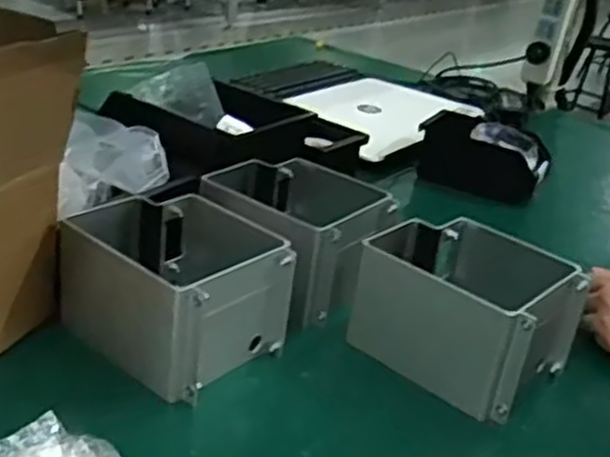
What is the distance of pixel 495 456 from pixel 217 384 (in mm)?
228

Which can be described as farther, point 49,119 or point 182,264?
point 182,264

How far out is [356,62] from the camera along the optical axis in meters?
1.630

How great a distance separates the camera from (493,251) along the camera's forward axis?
2.414 ft

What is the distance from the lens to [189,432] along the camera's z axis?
57.6 cm

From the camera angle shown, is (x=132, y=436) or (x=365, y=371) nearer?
(x=132, y=436)

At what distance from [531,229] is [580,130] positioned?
453mm

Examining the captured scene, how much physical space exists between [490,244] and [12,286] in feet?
1.411

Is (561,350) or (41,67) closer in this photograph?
(41,67)

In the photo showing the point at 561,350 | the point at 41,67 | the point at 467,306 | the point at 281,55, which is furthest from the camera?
the point at 281,55

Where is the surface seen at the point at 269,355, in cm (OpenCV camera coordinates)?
(-3.1, 11.1, 67.0)

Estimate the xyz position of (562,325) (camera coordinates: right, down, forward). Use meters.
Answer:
(0.227, 0.086, 0.683)

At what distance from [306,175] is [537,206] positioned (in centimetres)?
40.5

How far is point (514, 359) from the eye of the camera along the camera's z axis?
602mm

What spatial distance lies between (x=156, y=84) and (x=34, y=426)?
1.652ft

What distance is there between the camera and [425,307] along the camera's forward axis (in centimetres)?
64.3

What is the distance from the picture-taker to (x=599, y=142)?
1422mm

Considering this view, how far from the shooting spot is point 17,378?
1.976ft

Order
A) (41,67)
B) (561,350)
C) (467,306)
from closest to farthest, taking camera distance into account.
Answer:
(41,67) → (467,306) → (561,350)

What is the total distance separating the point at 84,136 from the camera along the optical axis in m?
0.751

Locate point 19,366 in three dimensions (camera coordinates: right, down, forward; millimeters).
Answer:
(-229, 111, 613)

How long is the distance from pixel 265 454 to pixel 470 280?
0.293 meters

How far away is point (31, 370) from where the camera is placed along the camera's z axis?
612mm
